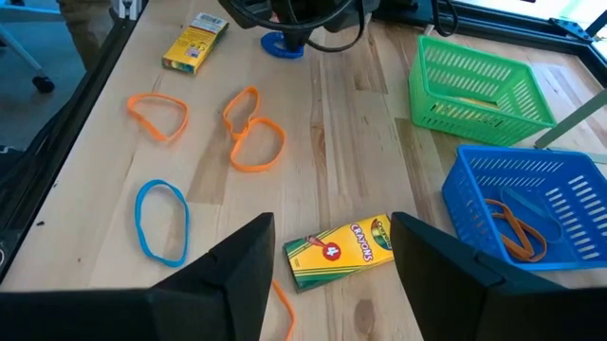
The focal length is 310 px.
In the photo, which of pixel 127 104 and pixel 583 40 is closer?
pixel 127 104

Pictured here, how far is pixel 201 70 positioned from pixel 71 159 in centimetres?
16.0

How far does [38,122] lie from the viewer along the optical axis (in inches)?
46.59

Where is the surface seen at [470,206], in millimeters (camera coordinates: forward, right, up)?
(261, 138, -31)

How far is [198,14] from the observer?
408 millimetres

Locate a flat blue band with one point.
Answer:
(161, 220)

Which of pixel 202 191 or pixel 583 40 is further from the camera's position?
pixel 583 40

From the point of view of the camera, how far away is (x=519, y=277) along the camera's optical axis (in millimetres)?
61

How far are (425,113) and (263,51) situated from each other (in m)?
0.213

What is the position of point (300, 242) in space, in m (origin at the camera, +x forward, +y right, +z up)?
(0.244, -0.007, -0.057)

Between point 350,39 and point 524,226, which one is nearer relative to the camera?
point 524,226

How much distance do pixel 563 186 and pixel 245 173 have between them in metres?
0.329

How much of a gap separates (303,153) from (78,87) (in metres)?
0.233

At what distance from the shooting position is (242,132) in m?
0.307

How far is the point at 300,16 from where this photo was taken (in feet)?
1.066

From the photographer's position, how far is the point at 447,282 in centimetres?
7.1

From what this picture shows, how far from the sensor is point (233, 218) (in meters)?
0.257

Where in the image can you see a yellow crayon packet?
[340, 249]

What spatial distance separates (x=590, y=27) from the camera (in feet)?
1.924
